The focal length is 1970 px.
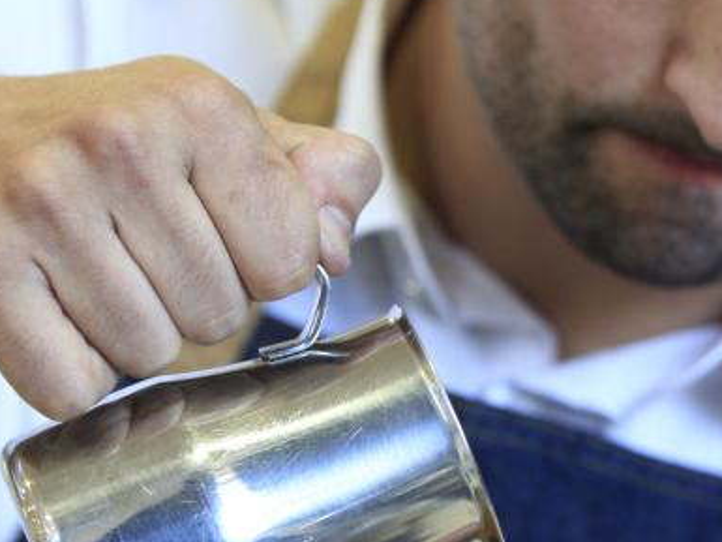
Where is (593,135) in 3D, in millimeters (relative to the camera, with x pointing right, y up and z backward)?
(131, 77, -1113)

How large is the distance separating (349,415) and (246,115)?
0.45ft

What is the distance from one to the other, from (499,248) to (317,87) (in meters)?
0.17

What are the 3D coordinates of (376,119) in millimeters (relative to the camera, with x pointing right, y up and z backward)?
(10, 98, -1290)

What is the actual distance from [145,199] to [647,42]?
355 millimetres

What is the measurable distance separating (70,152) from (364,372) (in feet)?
0.51

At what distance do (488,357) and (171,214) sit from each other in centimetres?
51

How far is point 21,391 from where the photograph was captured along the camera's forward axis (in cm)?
83

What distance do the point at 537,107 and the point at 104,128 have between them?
1.23 feet

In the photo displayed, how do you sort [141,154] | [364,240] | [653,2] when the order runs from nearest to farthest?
[141,154], [653,2], [364,240]

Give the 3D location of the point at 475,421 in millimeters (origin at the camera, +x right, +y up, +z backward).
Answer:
(68, -89, -1171)

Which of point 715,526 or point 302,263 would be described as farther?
point 715,526

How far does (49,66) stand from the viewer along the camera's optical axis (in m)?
1.40

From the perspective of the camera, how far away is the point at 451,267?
131 cm

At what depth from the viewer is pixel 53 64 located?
140 cm

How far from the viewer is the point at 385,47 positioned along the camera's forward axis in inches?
55.3

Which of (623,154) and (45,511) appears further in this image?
(623,154)

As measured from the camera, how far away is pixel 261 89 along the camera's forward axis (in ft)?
4.65

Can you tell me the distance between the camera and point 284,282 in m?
0.84

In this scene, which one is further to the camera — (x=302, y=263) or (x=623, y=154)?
(x=623, y=154)

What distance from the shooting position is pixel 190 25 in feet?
4.62

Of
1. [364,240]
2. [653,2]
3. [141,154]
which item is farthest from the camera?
[364,240]

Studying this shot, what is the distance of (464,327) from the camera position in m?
1.29
